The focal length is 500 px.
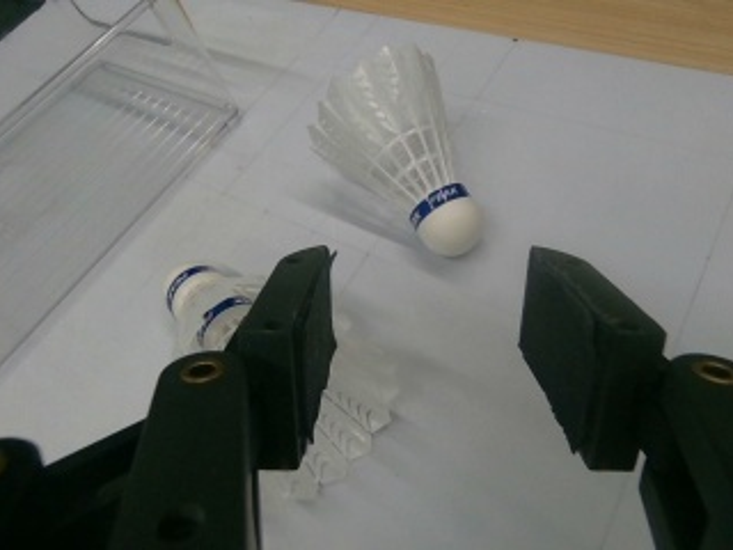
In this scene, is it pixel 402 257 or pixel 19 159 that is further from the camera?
pixel 19 159

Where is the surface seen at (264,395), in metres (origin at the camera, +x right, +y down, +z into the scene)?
(-0.015, 0.018, 0.075)

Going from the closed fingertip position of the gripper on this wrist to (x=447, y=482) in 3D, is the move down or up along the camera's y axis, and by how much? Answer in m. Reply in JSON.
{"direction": "down", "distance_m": 0.061}

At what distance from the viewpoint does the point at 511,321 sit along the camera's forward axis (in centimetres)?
18.4

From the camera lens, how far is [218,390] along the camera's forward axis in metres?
0.068

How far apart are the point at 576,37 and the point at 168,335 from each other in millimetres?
272

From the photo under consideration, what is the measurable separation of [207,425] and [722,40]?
318 mm

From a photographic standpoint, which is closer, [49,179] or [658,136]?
[658,136]

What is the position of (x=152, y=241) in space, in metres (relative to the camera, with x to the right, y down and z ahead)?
(-0.106, -0.016, 0.251)

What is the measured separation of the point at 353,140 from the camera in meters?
0.197

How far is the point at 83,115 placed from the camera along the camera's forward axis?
324 millimetres

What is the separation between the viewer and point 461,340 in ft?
0.607

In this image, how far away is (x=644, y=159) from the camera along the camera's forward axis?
8.14 inches

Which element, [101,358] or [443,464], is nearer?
[443,464]

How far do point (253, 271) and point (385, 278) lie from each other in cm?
6.2

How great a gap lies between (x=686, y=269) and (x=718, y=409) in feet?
0.463

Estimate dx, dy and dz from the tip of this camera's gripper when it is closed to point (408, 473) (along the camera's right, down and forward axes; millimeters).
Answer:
(0, 60, 54)

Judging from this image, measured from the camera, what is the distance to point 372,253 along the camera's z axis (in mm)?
215

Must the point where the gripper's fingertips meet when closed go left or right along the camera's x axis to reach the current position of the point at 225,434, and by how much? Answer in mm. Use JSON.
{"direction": "left", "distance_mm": 31}

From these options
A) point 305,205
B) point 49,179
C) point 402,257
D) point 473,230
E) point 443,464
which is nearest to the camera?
point 443,464

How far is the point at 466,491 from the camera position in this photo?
0.158 meters

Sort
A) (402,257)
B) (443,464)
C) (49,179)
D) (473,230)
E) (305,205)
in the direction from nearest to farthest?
1. (443,464)
2. (473,230)
3. (402,257)
4. (305,205)
5. (49,179)

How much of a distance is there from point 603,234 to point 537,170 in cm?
4.3

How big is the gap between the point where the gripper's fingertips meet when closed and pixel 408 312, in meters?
0.085

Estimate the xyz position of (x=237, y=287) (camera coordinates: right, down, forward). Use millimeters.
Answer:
(-48, 5, 190)

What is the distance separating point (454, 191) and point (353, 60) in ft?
0.470

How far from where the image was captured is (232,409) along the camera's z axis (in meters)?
0.064
